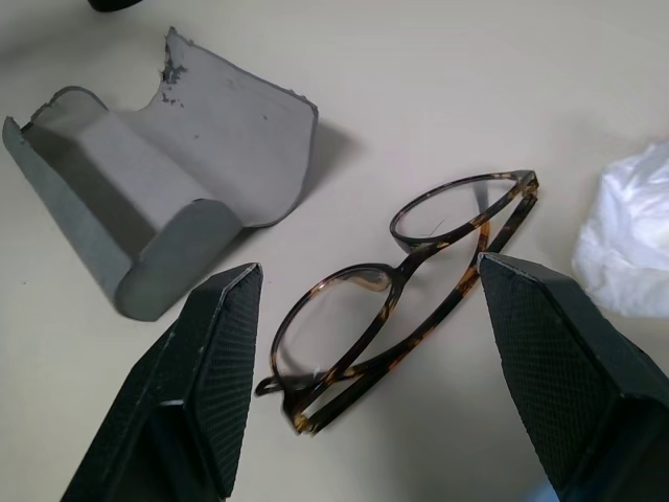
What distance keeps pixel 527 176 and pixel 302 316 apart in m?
0.115

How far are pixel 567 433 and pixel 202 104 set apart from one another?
24.5 centimetres

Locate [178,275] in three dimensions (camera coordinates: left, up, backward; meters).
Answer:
(0.063, -0.011, -0.170)

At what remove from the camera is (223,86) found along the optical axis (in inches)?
9.30

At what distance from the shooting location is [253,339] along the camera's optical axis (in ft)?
0.303

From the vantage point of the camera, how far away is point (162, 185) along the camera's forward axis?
20.7 cm

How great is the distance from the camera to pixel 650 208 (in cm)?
14.2

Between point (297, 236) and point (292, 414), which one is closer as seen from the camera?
point (292, 414)

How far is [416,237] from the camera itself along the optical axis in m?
0.183

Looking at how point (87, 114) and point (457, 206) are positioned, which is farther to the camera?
point (87, 114)

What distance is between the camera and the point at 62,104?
0.235 m

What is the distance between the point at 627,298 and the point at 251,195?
6.57 inches

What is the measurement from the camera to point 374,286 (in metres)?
0.171

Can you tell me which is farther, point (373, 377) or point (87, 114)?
point (87, 114)

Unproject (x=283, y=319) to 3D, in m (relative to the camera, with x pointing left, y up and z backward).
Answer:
(0.019, -0.029, -0.171)

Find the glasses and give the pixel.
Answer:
(408, 293)

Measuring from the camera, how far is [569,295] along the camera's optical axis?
7.2cm

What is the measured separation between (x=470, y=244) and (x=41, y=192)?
206mm
